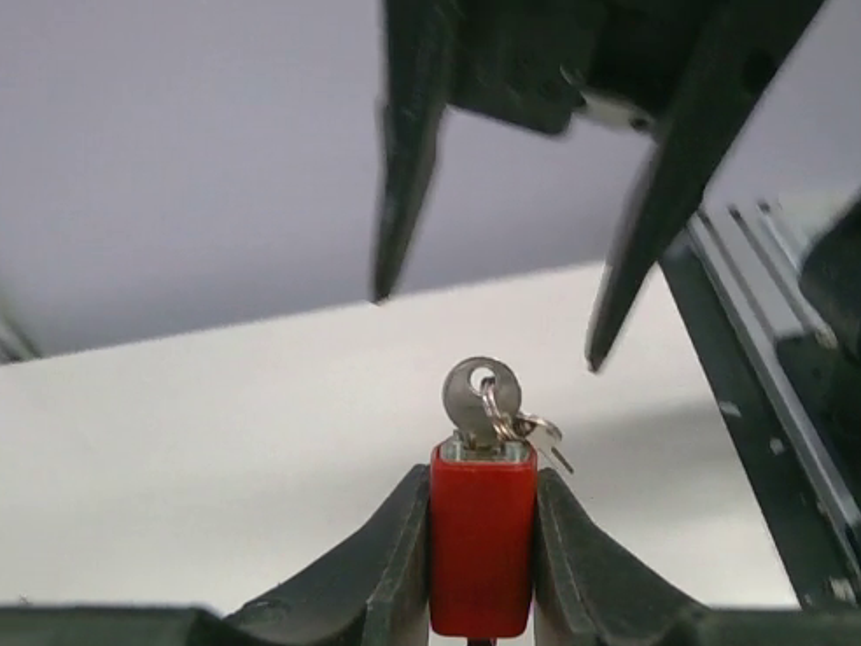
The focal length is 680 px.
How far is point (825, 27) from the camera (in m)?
0.574
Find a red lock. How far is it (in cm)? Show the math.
Pixel: (482, 491)
Edges: (483, 454), (483, 638)
Span in the image = 638 - 454 = 184 px
Actual span ≈ 3.1 cm
Depth = focal length × actual span / span in the image = 680 × 3.1 / 184 = 11.5 cm
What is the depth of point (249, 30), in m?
0.555
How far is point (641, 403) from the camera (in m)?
0.498
